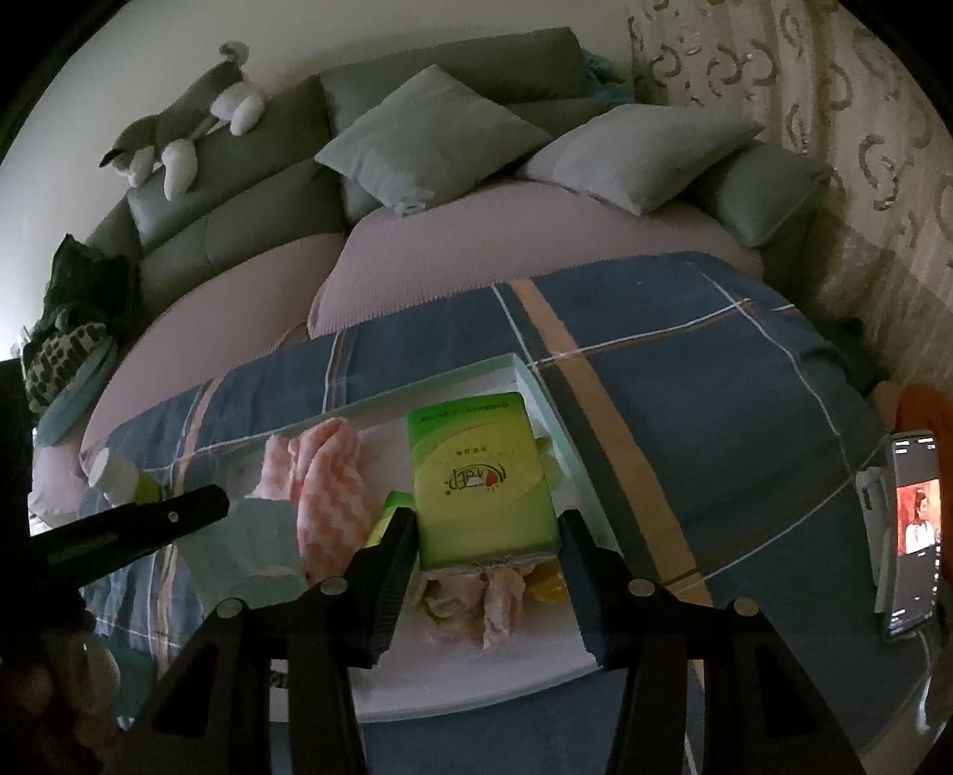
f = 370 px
Input: Would the NumPy slice img[:, :img.shape[1] // 2] include the part of the pink fluffy cloth at (313, 469)? Return JSON.
Output: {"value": "yes"}
Input: Relative to the pink fluffy cloth at (313, 469), is steering to the left a move away from or toward it? Return JSON.
Output: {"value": "toward"}
